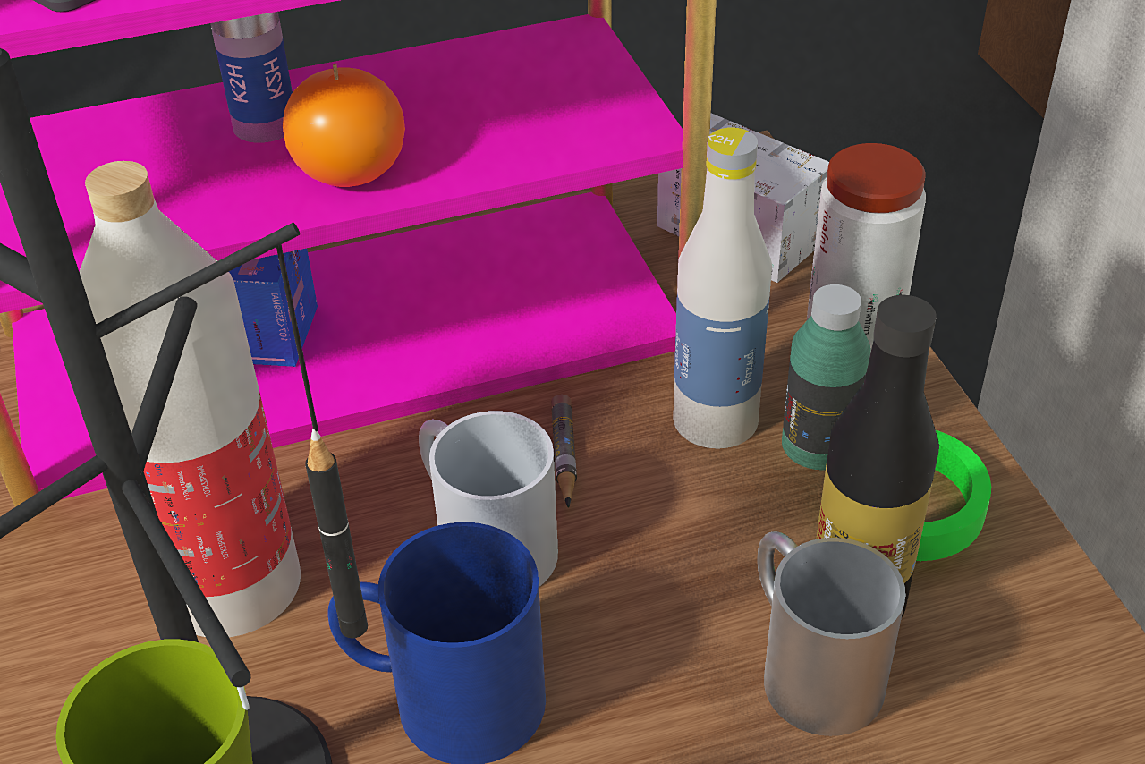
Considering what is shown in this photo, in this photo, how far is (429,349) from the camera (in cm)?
106.8

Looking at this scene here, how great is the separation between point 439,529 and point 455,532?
0.033 ft

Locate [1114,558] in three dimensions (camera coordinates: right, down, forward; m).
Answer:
(0.541, 0.176, 1.457)

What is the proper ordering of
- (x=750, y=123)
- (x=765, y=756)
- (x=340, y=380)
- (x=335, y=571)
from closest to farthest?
(x=335, y=571) → (x=765, y=756) → (x=340, y=380) → (x=750, y=123)

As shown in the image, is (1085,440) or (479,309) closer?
(479,309)

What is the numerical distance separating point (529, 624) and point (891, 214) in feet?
1.28

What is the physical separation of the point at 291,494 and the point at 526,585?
238mm

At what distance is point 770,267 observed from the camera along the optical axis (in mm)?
928

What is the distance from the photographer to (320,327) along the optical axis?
1.09m

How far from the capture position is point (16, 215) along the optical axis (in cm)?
53.7

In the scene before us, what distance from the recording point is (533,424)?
2.939 ft

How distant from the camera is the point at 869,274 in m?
1.00

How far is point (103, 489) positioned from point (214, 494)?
21.2 centimetres

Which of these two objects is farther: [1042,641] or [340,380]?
[340,380]

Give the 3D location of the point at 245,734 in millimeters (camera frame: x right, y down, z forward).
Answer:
(-122, 131, 543)

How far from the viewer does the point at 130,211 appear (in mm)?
716

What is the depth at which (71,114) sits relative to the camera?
1011mm
